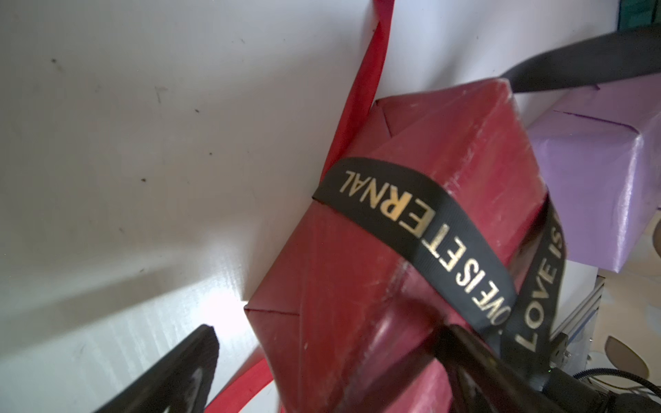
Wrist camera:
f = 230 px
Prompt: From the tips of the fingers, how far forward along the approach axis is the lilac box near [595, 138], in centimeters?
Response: 12.1 cm

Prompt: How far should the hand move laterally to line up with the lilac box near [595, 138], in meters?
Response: 0.209 m to the right

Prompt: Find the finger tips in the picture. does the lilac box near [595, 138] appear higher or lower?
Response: higher

